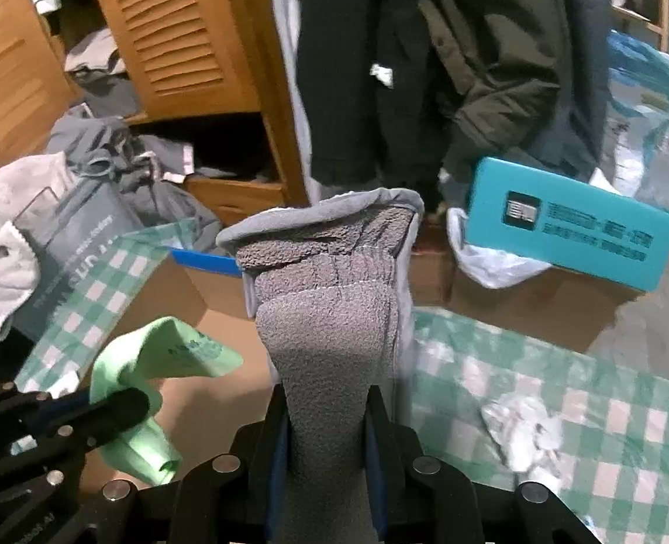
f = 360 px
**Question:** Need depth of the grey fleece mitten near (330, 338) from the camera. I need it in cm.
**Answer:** 10.6 cm

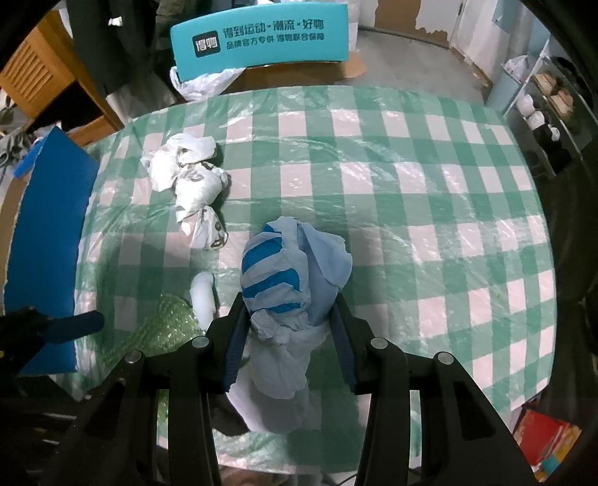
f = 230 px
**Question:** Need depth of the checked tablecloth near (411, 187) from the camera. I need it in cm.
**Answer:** 20.6 cm

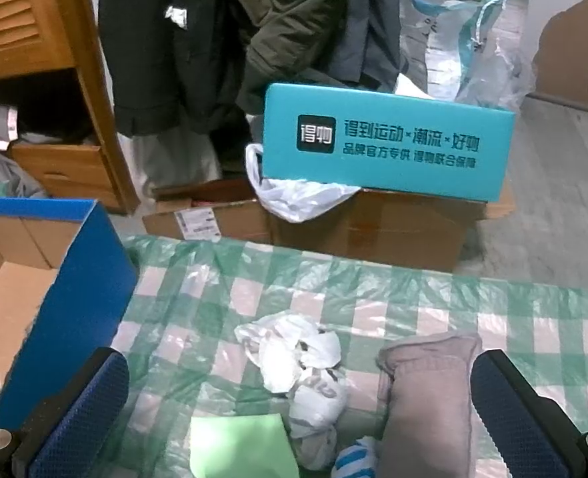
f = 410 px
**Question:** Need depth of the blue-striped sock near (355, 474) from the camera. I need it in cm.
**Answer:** 24.8 cm

